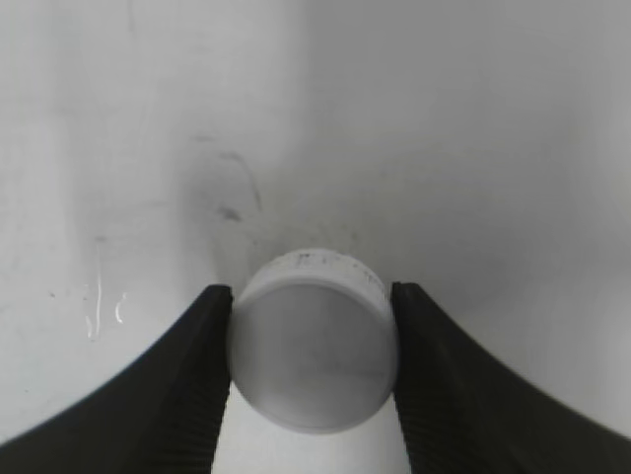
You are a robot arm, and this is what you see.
How far should the jaws open to grab the cap? roughly 37 millimetres
How far is the cap from where the picture was taken? 106 millimetres from the camera.
